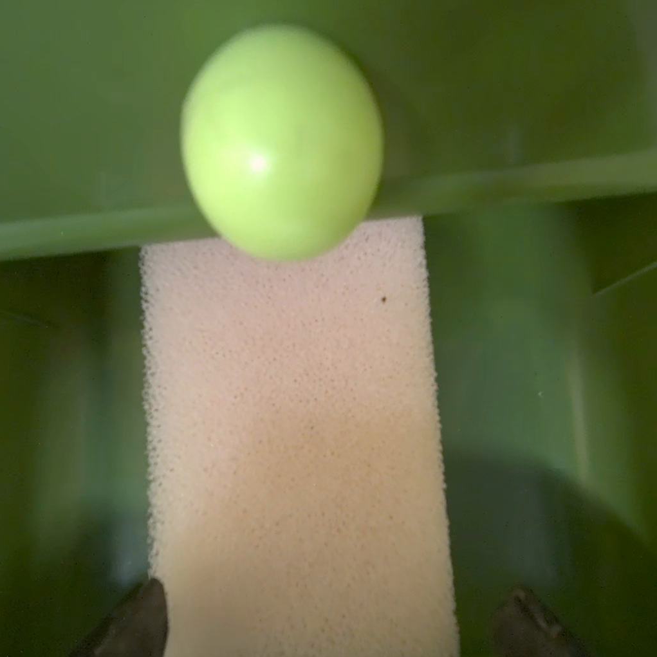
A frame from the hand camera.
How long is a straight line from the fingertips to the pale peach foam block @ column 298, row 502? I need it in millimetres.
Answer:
22
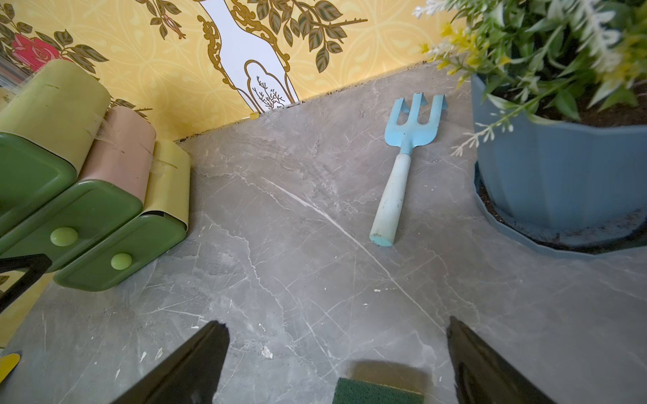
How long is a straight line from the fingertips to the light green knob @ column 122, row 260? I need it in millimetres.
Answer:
414
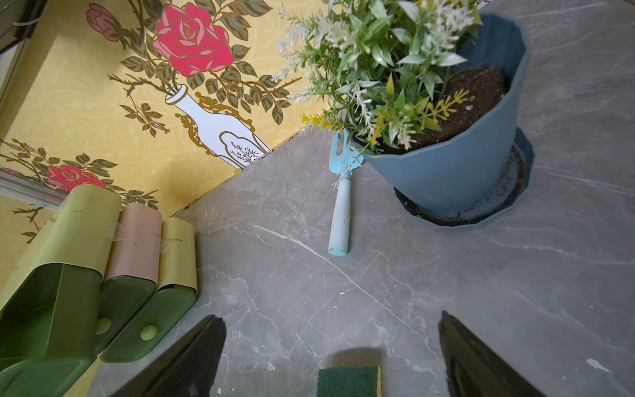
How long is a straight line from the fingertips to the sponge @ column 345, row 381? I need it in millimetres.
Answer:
166
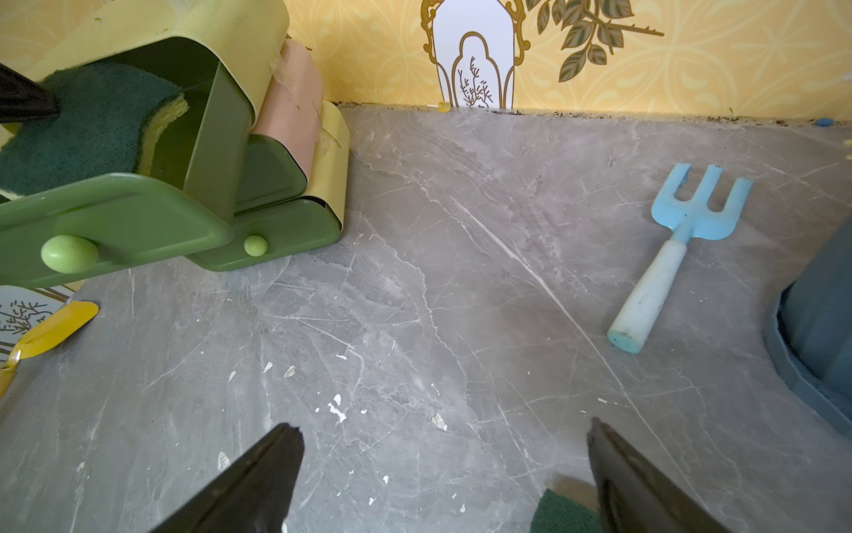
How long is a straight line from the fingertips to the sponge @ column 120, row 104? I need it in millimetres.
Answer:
350
